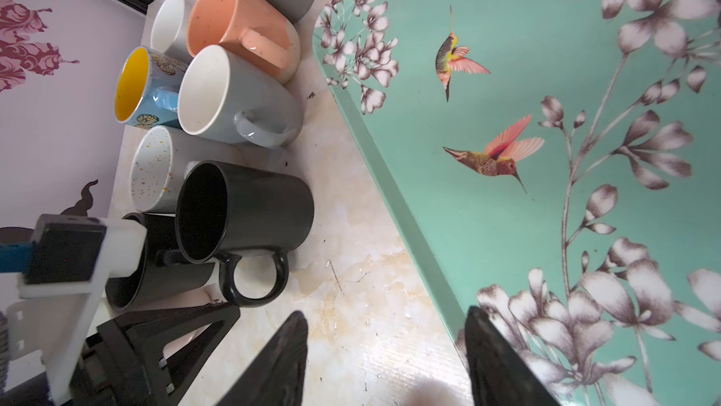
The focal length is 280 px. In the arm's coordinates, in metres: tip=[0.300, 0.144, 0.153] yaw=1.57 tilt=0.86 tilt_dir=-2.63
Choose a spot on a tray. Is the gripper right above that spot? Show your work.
Tray: at (534, 209)
Going straight down, the gripper lands at: (471, 277)
Gap right in the picture ≈ 0.049 m
Gap up in the picture ≈ 0.045 m
Picture right, in the arm's axes = (cos(yaw), sin(yaw)) = (cos(1.57), sin(1.57)) = (0.001, 1.000)
Picture up, in the arm's axes = (-sin(yaw), cos(yaw)) = (-1.000, 0.001)
Move = gap right * picture right + gap up * picture up = 0.049 * (0.001, 1.000) + 0.045 * (-1.000, 0.001) = (-0.045, 0.049) m
New position = tip + move = (0.300, 0.144) + (-0.045, 0.049) = (0.255, 0.193) m
Length of the move = sqrt((-0.045)^2 + 0.049^2) = 0.067 m
Lined up (within 0.02 m)? 0.067 >= 0.02, so no
